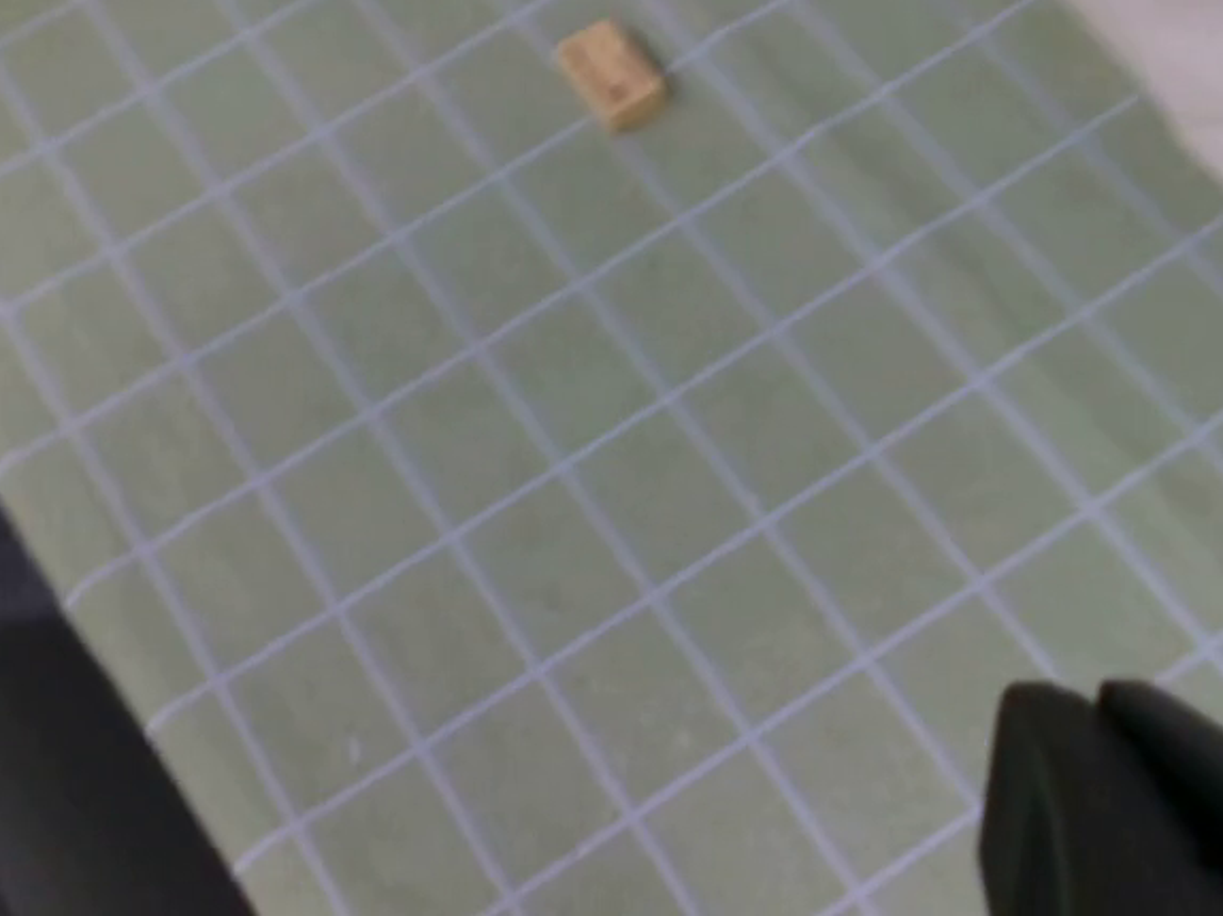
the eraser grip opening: 2.8 cm
